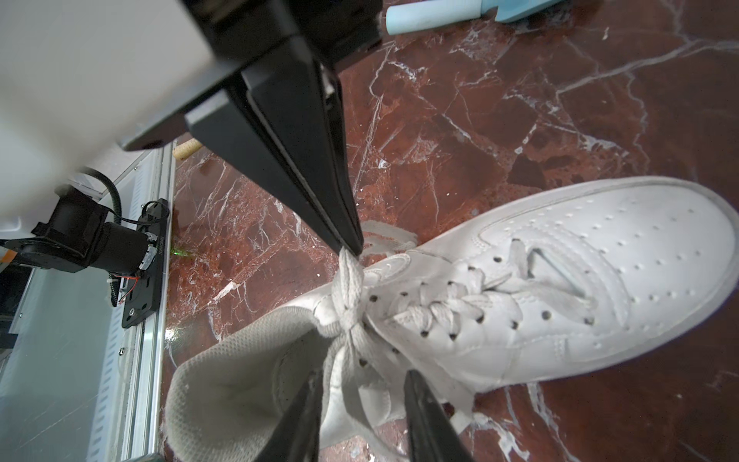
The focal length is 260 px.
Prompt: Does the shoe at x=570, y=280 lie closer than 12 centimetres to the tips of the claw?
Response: yes

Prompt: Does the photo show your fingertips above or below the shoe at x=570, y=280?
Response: below

